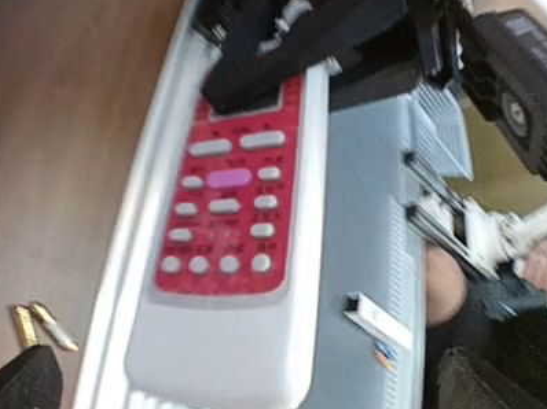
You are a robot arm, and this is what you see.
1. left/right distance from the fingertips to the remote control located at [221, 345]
0.007 meters to the left
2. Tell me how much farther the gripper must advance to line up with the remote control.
~0.018 meters
